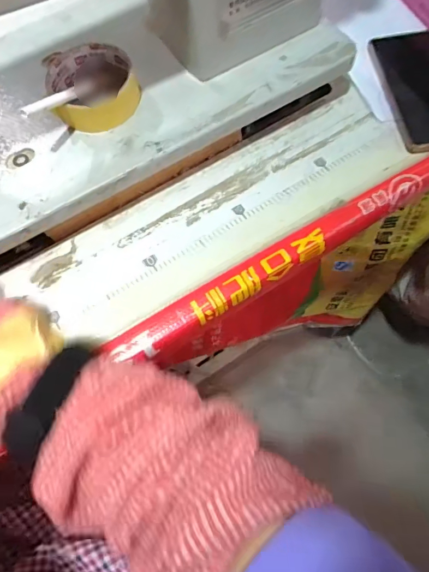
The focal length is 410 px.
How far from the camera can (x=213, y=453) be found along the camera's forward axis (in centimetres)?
20.4

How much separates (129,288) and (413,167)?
30.3cm

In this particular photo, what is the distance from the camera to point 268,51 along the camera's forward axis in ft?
1.35

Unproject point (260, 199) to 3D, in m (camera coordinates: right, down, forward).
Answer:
(0.046, -0.086, 0.412)

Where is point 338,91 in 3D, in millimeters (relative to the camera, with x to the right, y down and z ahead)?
(138, -216, 461)

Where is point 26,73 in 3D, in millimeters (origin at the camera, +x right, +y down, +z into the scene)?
(-196, -222, 432)

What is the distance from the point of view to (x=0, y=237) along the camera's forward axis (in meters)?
0.35

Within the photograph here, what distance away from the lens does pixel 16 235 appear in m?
0.35

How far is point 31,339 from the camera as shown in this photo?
0.23m

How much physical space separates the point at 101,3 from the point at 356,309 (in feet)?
2.25

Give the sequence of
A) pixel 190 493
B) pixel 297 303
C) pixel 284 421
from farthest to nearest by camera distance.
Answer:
pixel 284 421 > pixel 297 303 > pixel 190 493

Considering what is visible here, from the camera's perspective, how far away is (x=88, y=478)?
20.6cm

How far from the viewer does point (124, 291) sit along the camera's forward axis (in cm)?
38.1

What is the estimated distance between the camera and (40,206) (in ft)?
1.17

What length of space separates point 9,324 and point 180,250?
19.8 centimetres

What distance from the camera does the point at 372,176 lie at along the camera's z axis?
1.360 feet

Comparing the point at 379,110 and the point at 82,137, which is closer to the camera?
the point at 82,137

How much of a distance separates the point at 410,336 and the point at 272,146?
2.966 ft

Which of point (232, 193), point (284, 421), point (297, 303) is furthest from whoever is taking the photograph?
point (284, 421)

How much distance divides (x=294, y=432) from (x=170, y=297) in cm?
81.7

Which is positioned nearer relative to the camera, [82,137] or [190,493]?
[190,493]

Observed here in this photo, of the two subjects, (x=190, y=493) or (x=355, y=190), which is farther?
(x=355, y=190)

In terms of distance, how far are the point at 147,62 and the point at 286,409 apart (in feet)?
2.96
